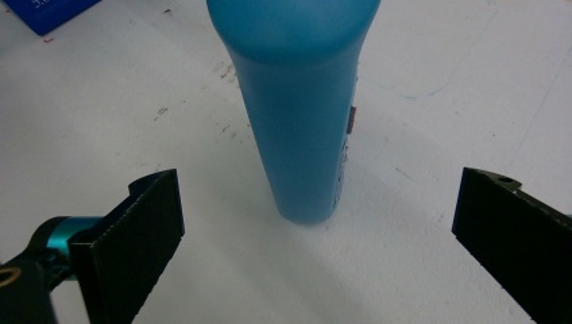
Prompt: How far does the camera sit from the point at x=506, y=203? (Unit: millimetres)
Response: 76

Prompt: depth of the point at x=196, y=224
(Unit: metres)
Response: 0.22

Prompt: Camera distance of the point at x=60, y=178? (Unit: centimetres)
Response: 24

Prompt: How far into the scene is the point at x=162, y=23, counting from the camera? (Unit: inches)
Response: 13

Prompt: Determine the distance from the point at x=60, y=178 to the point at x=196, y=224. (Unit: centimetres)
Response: 13

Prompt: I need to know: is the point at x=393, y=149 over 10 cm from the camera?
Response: yes

